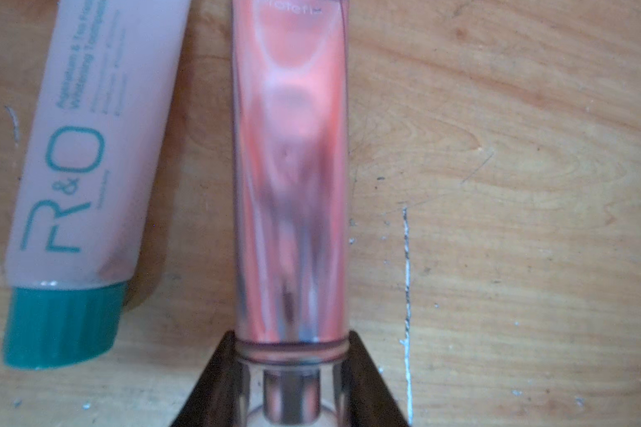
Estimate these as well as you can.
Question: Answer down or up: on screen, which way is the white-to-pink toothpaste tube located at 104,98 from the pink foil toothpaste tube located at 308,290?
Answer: Up

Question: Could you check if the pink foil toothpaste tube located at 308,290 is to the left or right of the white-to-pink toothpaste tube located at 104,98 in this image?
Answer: Right

